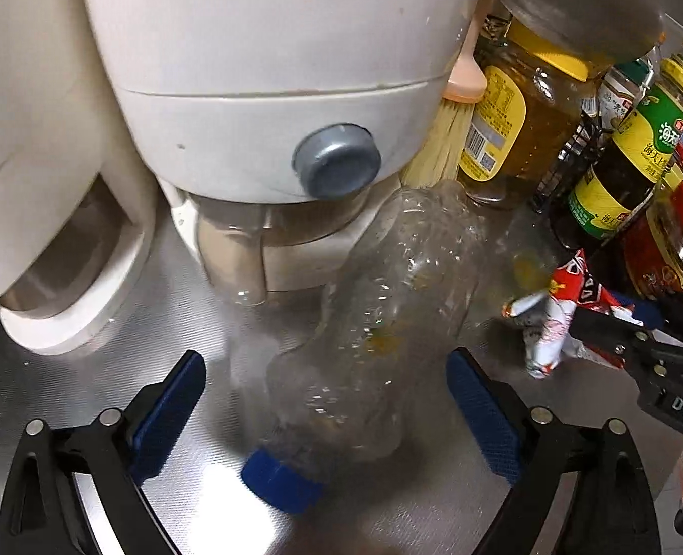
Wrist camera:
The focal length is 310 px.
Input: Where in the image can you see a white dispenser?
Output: (253, 69)
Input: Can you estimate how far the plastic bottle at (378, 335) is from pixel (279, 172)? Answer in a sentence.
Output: In the real scene, pixel (279, 172) and the plastic bottle at (378, 335) are separated by 6.2 centimetres, point to point.
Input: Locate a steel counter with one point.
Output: (87, 387)
